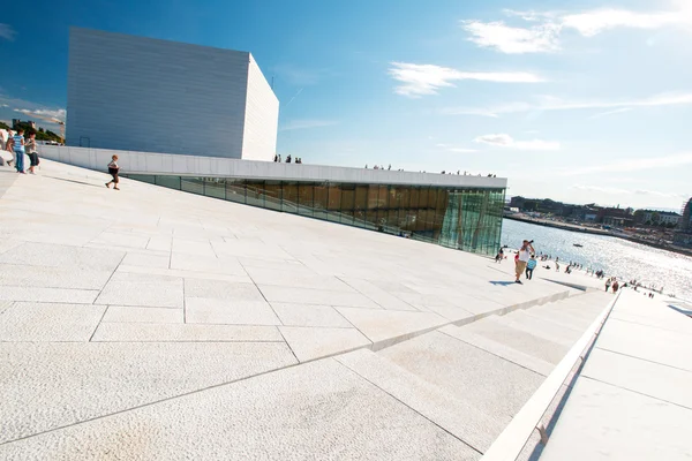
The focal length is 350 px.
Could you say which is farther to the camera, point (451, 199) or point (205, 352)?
point (451, 199)

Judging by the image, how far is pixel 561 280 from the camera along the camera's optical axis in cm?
1886

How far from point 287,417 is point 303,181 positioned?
80.8ft

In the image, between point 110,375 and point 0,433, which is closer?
point 0,433

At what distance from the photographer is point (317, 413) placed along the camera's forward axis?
230 centimetres

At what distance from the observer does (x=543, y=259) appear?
187ft

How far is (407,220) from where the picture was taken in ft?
111

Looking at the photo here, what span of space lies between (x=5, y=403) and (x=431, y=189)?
34526 millimetres

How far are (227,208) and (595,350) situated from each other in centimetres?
1751

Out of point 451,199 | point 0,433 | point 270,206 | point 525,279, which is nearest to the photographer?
point 0,433

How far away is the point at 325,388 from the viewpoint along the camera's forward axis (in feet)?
8.59

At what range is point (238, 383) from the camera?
255 centimetres

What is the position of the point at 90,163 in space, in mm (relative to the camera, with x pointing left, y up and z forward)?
(15454, 4082, 21391)

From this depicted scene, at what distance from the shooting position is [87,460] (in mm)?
1689

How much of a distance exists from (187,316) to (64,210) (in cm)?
688

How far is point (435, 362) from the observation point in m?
3.45

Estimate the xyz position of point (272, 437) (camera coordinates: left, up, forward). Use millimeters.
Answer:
(422, -1193, 2037)

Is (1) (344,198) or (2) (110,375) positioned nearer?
(2) (110,375)

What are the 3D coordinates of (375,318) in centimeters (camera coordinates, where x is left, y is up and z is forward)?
(-38, -115, 460)

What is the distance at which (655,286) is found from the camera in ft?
235

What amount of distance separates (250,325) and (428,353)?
6.13 ft

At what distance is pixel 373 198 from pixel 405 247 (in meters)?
13.9

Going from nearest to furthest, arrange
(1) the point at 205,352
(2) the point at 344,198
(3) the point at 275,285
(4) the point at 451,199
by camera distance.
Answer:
(1) the point at 205,352
(3) the point at 275,285
(2) the point at 344,198
(4) the point at 451,199
